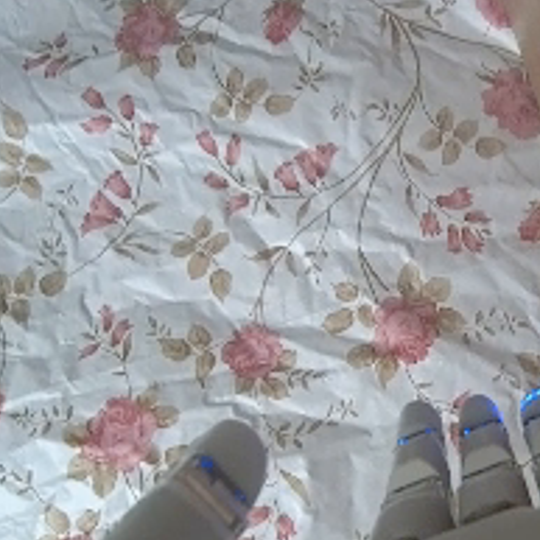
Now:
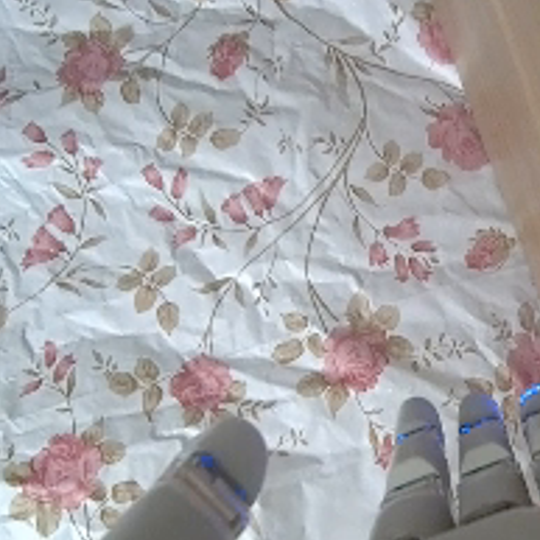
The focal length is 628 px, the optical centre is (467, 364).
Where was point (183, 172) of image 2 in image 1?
[236, 138]
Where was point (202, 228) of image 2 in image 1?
[255, 194]
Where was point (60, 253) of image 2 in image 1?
[116, 218]
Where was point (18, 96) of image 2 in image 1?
[77, 61]
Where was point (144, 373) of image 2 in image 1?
[197, 339]
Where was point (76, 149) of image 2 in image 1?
[133, 115]
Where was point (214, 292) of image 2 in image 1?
[266, 260]
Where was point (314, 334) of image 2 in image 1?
[365, 304]
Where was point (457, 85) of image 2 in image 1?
[515, 50]
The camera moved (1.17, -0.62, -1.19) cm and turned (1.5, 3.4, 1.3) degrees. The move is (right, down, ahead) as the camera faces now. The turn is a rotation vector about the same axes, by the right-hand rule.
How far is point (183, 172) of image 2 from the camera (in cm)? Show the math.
Match in image 1: (236, 138)
Lens distortion: small, but non-square pixels can throw off triangulation
Depth ≈ 52.8 cm
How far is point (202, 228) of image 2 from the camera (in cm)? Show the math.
Match in image 1: (255, 194)
Lens distortion: small, but non-square pixels can throw off triangulation
Depth ≈ 52.7 cm
